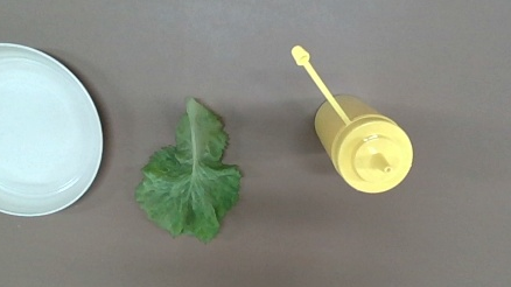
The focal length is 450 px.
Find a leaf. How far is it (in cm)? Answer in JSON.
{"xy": [187, 189], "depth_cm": 53.1}
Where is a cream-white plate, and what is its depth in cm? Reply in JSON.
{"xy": [13, 121], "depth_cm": 52.3}
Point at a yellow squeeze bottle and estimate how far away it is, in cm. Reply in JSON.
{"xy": [369, 148], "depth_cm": 35.7}
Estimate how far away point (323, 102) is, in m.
0.517
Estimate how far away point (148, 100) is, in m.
0.520
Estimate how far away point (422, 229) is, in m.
0.562
